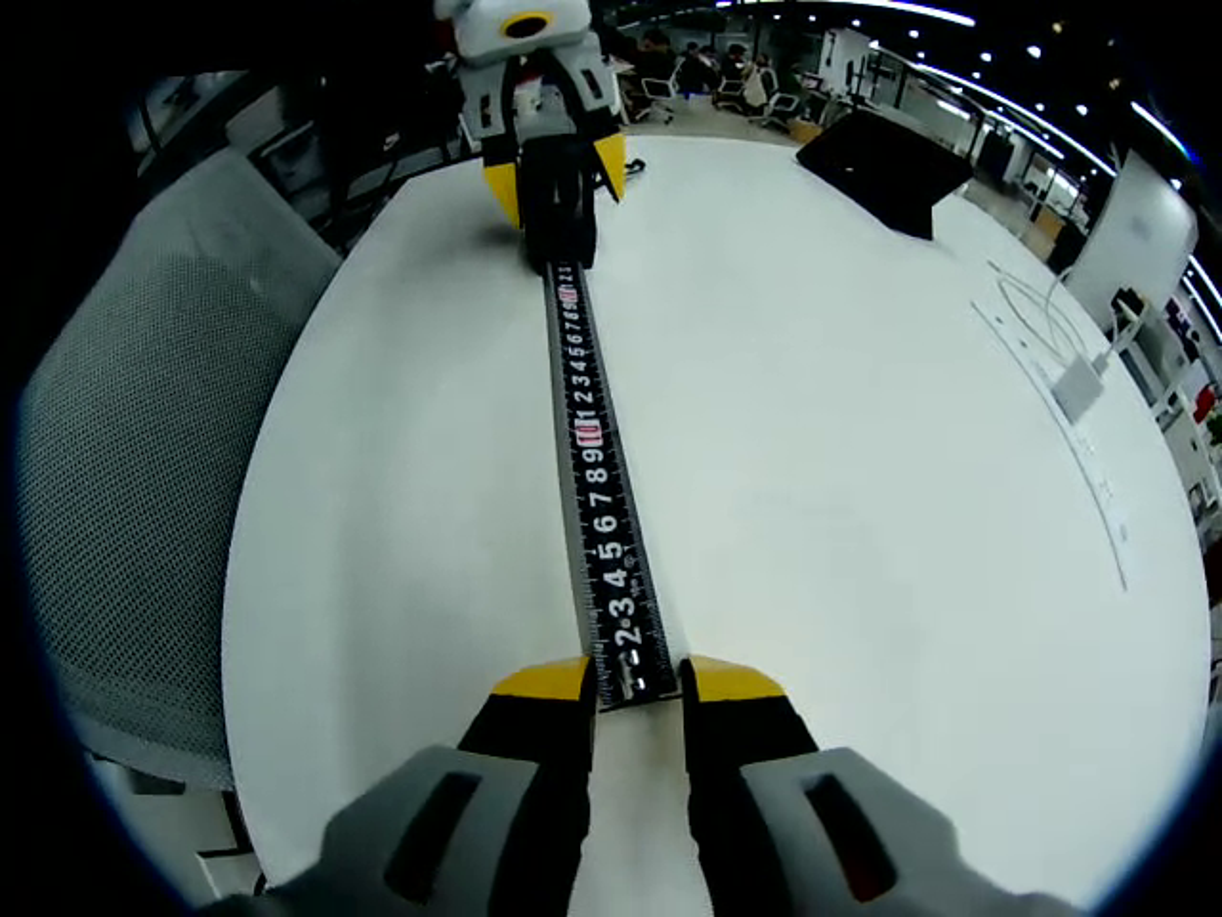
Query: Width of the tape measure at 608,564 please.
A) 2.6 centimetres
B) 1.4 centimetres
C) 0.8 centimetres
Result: A)
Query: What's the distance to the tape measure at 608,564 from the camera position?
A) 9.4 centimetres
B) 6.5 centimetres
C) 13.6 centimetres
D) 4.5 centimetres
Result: C)
